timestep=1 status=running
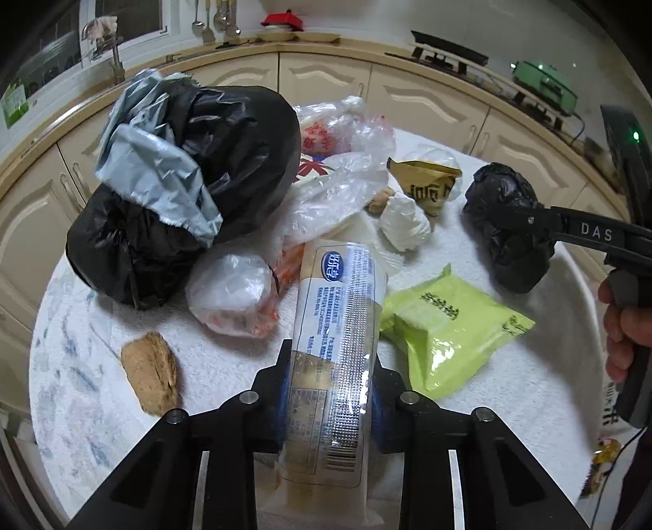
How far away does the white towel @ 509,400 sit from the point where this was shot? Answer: 0.157 m
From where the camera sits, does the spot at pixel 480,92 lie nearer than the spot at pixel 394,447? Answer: no
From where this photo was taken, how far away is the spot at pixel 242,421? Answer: 0.068 m
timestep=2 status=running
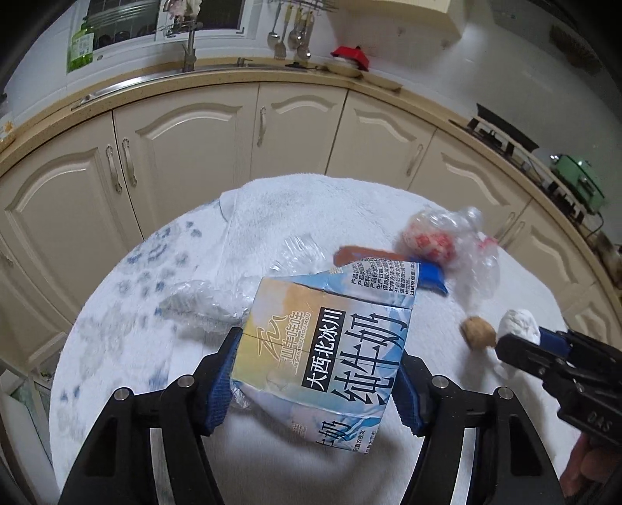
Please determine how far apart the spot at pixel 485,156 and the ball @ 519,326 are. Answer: 0.728 m
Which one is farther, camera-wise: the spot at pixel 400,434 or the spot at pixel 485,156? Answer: the spot at pixel 485,156
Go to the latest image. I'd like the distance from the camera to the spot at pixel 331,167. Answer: 1.038 m
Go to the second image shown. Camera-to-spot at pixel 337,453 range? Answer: 0.105 m
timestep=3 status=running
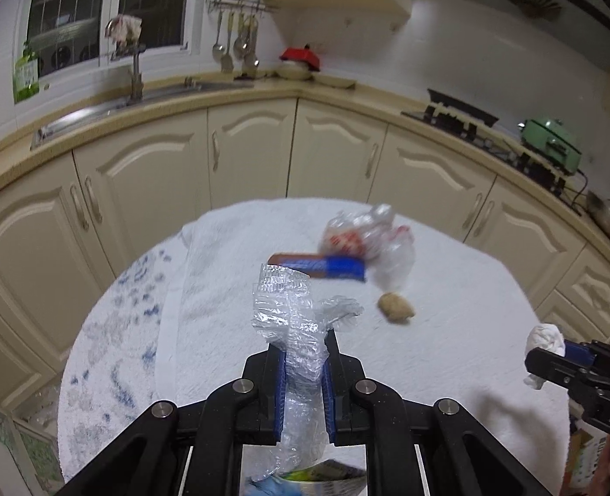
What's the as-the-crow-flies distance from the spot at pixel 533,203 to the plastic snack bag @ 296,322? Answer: 0.895 m
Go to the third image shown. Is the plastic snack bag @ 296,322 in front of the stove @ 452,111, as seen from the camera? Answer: yes
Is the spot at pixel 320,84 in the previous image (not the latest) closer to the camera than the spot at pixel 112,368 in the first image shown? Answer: no
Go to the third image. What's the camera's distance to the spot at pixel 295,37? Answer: 1.370 m
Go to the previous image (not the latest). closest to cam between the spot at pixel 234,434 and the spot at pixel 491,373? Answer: the spot at pixel 234,434
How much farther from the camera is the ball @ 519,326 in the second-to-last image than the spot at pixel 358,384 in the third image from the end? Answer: 0.031 m
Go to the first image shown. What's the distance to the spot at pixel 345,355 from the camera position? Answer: 0.096 m
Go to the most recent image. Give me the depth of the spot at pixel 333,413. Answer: 0.069 m
